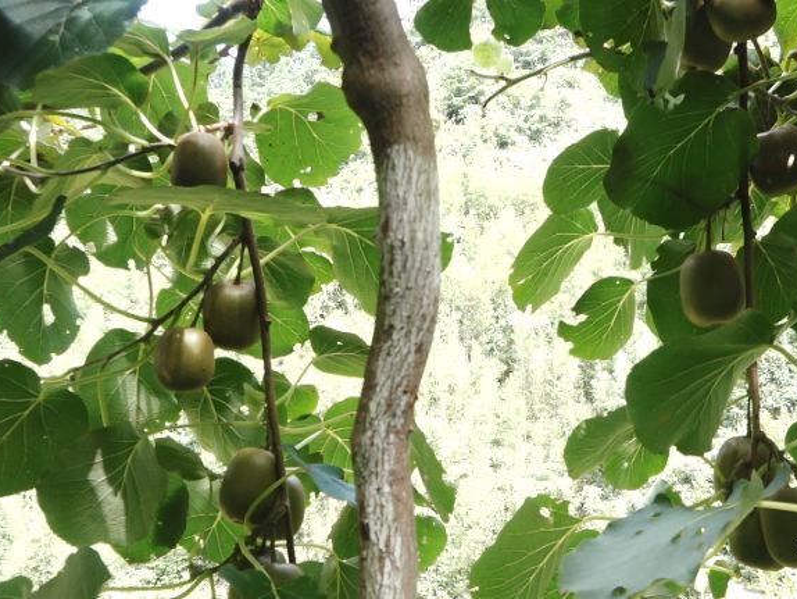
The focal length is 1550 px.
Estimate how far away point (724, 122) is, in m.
1.235
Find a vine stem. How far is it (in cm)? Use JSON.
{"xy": [260, 293], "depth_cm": 126.4}
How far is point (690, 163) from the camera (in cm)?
126.0
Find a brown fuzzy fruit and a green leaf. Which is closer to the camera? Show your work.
Brown fuzzy fruit: at (711, 288), depth: about 124.1 cm
Green leaf: at (224, 204), depth: about 109.8 cm
Depths: 109.8 < 124.1
Answer: green leaf
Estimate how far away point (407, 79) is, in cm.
81.9
